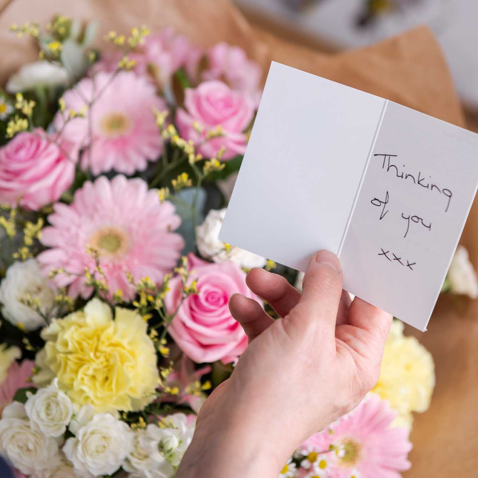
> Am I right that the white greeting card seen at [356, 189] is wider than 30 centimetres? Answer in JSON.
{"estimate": false}
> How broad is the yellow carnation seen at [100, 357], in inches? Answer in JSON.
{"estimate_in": 3.0}
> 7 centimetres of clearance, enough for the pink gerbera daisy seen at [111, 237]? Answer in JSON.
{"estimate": false}
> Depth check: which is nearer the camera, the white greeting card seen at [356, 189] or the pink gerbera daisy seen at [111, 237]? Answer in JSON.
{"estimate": "white greeting card"}
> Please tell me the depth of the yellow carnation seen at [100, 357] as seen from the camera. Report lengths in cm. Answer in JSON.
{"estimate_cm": 36.8}
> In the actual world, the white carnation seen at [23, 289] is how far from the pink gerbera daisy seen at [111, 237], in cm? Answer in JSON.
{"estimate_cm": 6.7}
